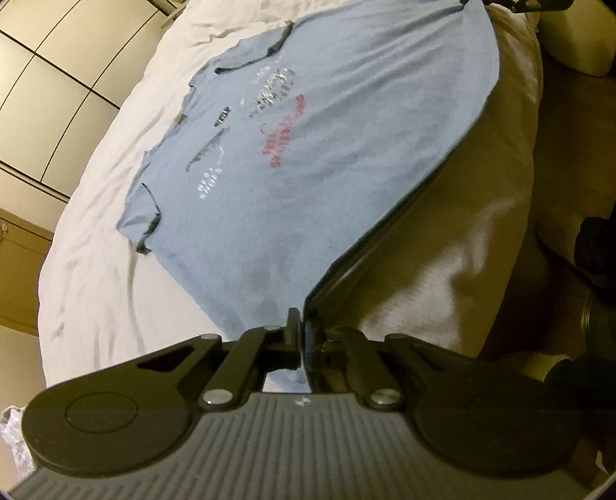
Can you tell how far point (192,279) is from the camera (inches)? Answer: Estimated at 10.0 inches.
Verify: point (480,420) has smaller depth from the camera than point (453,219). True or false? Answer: true
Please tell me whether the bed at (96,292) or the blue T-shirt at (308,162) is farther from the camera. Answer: I think the bed.
